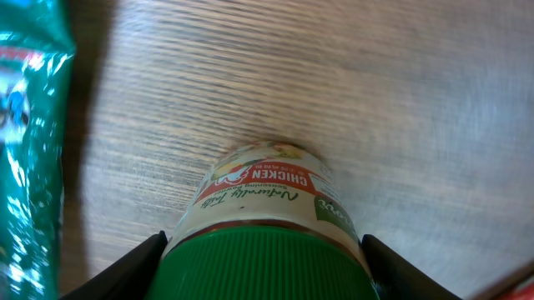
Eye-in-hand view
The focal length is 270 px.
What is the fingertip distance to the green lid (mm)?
40 mm
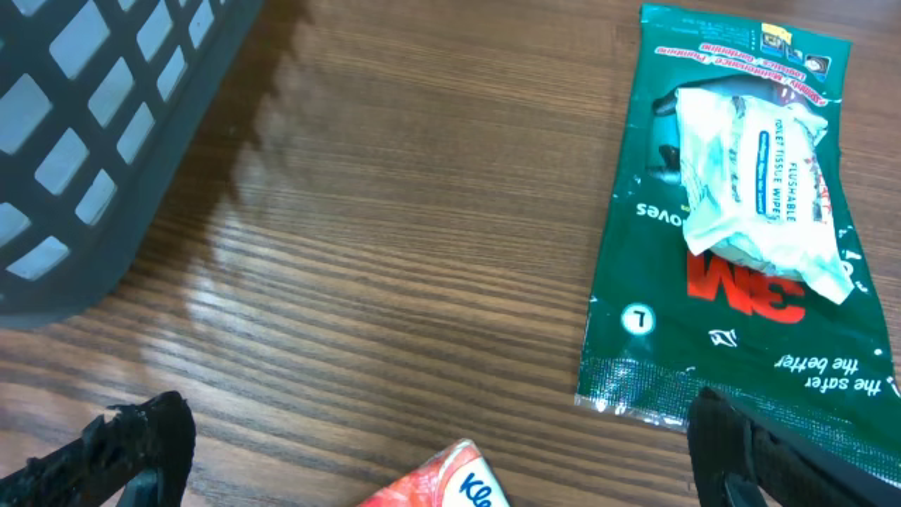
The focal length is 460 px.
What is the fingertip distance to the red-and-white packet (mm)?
94 mm
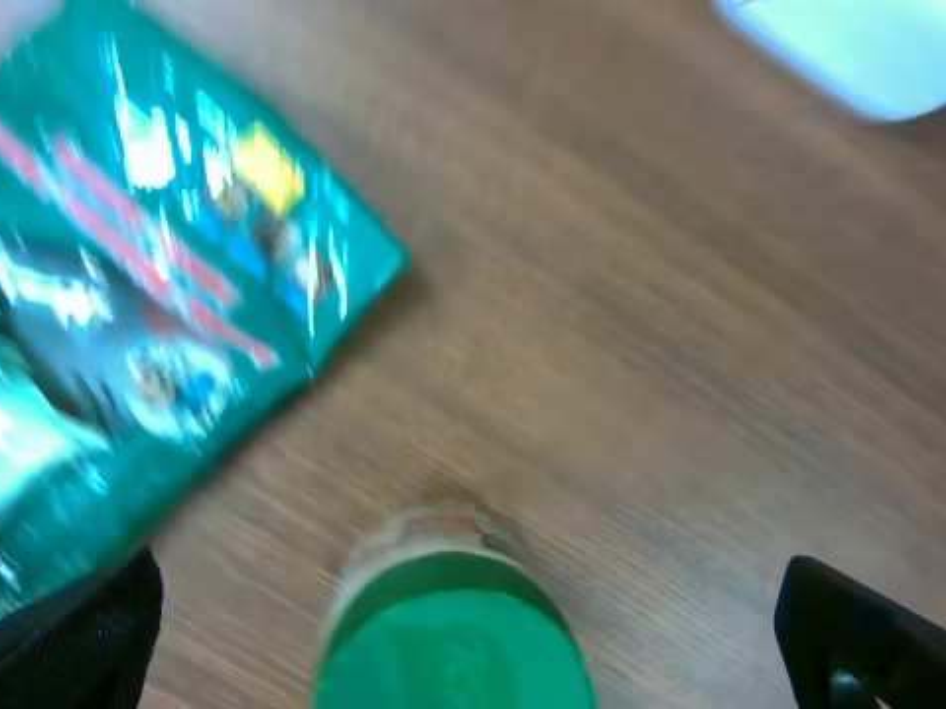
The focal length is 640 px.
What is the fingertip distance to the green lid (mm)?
57 mm
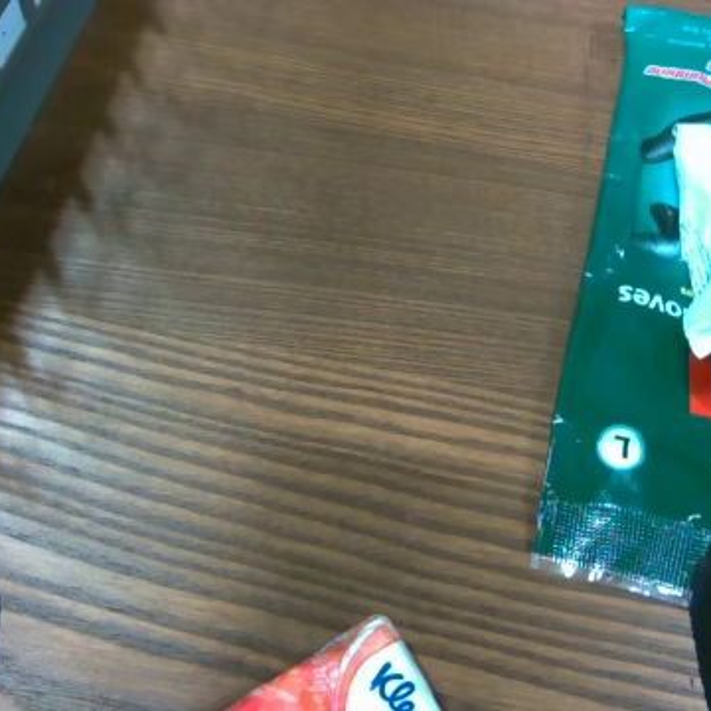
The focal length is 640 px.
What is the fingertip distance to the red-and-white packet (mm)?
95 mm
